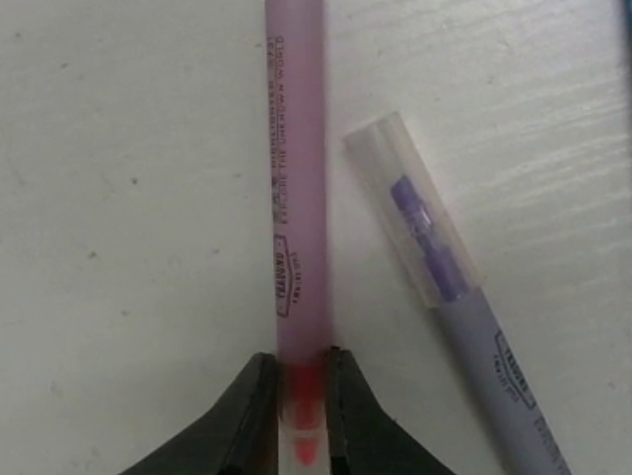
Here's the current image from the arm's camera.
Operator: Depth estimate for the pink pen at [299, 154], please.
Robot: 13.7 centimetres
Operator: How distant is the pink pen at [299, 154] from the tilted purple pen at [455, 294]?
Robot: 4.2 centimetres
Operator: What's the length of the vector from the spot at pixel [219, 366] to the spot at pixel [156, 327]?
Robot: 1.8 centimetres
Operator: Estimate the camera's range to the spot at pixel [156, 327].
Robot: 15.8 centimetres
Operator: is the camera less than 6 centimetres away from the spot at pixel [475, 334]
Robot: no
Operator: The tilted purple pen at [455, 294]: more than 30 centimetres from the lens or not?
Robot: no
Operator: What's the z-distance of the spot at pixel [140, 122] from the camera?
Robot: 15.1 centimetres
